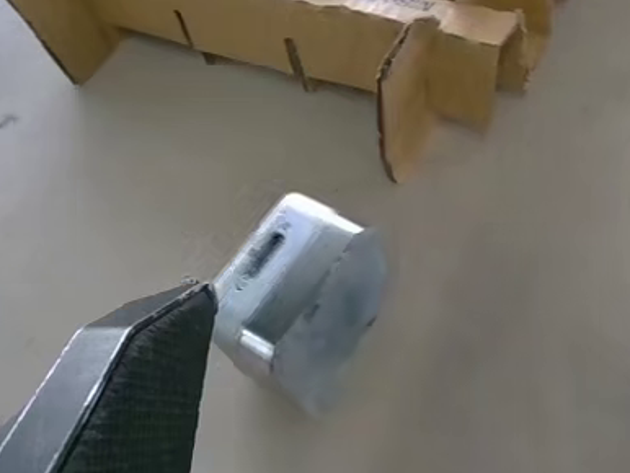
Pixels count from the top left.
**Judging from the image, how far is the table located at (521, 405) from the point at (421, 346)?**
Around 0.028 metres.

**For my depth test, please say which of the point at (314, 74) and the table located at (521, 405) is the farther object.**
The more distant is the point at (314, 74).

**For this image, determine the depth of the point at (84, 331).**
Looks like 0.078 metres.

